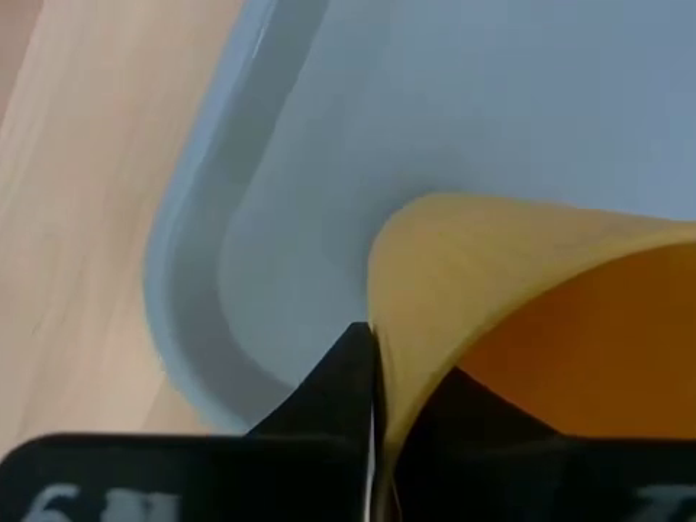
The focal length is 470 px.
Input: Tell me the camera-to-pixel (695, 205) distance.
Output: About 0.178 metres.
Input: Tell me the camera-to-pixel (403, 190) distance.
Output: About 0.177 metres.
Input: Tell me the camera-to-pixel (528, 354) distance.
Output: About 0.136 metres.
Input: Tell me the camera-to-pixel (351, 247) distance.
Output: About 0.181 metres.
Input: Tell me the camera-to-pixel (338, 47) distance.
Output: About 0.169 metres.
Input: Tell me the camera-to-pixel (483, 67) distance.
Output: About 0.171 metres.
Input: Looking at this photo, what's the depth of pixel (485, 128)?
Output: Its depth is about 0.174 metres.
